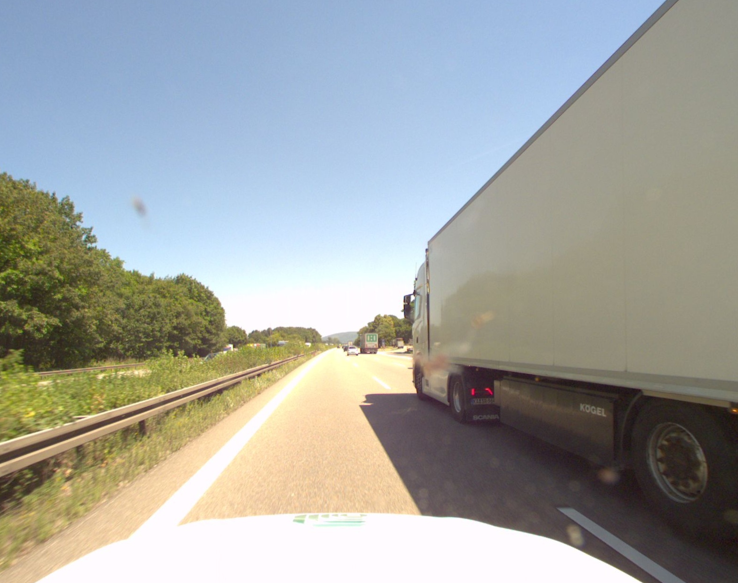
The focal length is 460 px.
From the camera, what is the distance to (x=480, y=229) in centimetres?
778

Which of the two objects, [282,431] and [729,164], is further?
[282,431]

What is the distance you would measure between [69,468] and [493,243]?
6.37 m

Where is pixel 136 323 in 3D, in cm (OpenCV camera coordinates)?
(-3253, 445, 6076)

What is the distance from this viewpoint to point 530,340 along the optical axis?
5.85 metres

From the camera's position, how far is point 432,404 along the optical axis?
11.4 metres

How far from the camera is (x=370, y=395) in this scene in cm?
1365

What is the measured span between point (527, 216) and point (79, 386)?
22.2ft

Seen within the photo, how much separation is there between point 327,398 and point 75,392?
7516 mm

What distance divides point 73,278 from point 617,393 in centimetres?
4536

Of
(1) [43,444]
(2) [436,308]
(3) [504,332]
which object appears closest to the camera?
(1) [43,444]

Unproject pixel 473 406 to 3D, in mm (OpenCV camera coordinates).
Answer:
(1860, 2068, 8291)

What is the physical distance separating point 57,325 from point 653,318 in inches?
1764

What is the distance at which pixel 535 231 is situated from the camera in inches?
228

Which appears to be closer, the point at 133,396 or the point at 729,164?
the point at 729,164

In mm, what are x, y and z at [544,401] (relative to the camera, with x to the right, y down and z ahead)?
(2065, 1314, 5557)

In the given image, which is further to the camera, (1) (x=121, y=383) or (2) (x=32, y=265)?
(2) (x=32, y=265)

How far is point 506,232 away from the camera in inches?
262

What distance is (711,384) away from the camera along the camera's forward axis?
3.19 metres

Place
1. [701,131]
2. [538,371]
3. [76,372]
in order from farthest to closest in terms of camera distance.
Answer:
[76,372], [538,371], [701,131]

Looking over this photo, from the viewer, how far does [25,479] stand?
4.15 metres

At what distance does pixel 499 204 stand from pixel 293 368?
23.7 metres

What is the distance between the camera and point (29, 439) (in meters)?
4.02
